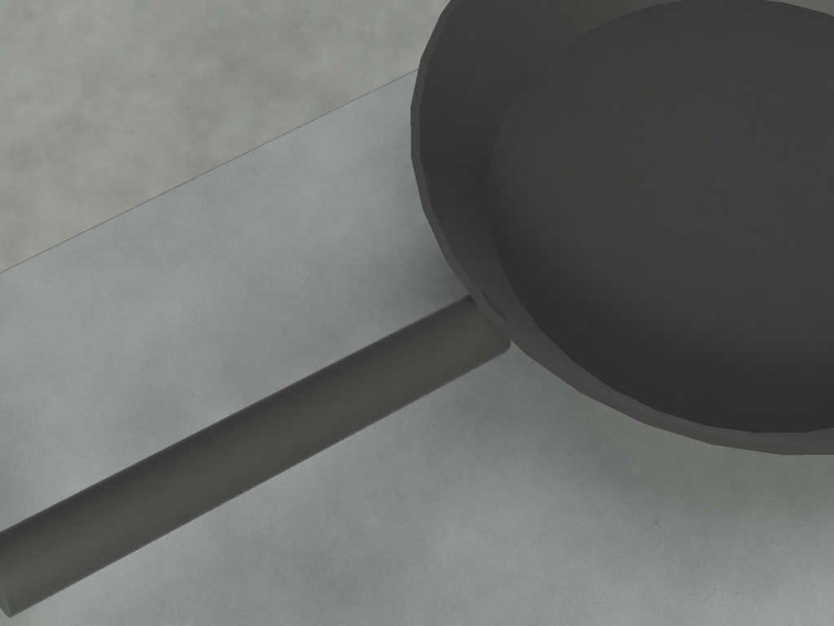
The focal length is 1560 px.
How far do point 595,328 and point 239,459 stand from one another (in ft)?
0.474

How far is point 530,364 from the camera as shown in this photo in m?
0.527

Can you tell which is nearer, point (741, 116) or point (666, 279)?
point (666, 279)

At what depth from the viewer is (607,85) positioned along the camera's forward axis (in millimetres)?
581

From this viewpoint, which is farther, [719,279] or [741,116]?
[741,116]

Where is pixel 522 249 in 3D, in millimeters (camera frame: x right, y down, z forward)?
(37, -22, 545)

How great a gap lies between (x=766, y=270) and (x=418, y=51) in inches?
43.10

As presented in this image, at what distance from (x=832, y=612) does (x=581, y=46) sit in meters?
0.231

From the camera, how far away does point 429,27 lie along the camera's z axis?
1.615m

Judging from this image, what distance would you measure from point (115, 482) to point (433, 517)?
112 mm

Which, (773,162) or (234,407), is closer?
(234,407)

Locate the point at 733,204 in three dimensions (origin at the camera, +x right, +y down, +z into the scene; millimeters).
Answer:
(112, -38, 554)

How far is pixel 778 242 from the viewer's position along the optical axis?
54.6cm

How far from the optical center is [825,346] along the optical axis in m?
0.525

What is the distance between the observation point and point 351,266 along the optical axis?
1.795ft

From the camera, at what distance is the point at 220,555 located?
1.620ft

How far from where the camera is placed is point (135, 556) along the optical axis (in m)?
0.494

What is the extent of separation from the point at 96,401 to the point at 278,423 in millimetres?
97

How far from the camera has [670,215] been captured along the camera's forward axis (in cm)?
55.2

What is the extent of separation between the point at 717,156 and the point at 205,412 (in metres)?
0.205

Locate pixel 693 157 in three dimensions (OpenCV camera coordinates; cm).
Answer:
(10.0, -5.6, 56.4)
